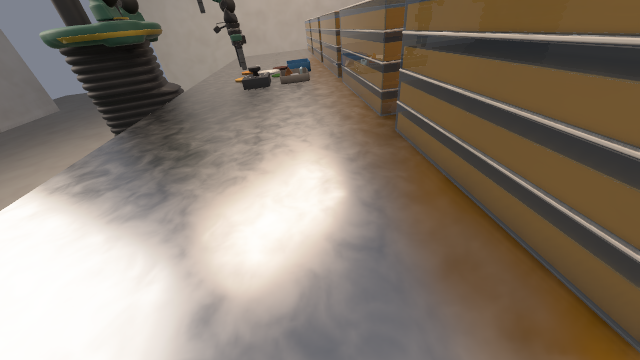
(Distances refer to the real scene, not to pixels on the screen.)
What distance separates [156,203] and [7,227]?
0.270 meters

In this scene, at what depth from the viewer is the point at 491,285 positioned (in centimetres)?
25.3

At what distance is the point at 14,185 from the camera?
2422mm

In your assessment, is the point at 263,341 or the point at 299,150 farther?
the point at 299,150

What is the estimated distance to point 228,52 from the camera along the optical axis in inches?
199.76

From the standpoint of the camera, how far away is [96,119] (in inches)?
172.88

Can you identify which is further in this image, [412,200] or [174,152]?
[174,152]

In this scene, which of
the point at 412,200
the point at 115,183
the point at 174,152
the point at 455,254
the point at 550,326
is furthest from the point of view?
the point at 174,152

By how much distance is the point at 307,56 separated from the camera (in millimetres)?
2263

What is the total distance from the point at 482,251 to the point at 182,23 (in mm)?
6246

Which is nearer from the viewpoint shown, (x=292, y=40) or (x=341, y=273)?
(x=341, y=273)

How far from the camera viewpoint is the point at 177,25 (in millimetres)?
4706

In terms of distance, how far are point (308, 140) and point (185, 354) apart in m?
0.489

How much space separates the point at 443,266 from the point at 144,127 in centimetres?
103.8

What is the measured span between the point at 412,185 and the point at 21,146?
5.600 meters

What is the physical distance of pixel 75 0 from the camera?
1.107 metres

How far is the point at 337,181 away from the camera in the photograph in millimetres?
446

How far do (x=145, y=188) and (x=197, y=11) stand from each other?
5725 mm

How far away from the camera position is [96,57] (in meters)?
1.120

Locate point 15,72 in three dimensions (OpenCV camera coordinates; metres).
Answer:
(-6.144, -2.169, 4.680)

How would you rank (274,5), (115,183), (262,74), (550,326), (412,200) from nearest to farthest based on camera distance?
1. (550,326)
2. (412,200)
3. (115,183)
4. (262,74)
5. (274,5)

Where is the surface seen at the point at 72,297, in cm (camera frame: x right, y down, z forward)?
(-31.3, 14.9, 29.3)

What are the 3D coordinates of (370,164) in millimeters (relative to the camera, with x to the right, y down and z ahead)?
(106, -32, 486)
